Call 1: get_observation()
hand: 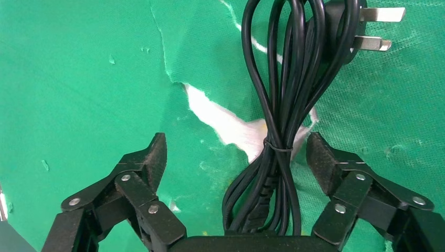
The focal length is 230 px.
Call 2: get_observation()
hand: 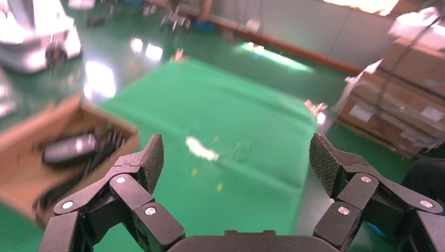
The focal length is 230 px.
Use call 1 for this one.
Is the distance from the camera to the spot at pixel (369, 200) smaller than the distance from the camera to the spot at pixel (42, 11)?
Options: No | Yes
Yes

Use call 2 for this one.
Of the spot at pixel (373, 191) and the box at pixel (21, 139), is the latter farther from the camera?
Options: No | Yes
Yes

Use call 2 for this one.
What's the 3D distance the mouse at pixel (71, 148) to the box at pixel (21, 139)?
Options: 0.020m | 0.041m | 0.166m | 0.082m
0.082m

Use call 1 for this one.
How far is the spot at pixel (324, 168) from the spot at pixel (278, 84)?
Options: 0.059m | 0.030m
0.059m

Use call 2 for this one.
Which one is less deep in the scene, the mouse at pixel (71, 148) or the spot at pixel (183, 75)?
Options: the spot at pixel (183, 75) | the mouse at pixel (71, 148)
the mouse at pixel (71, 148)

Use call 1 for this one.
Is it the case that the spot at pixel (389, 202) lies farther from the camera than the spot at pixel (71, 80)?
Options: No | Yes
No

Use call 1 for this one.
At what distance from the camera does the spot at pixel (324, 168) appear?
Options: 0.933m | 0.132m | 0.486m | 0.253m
0.132m

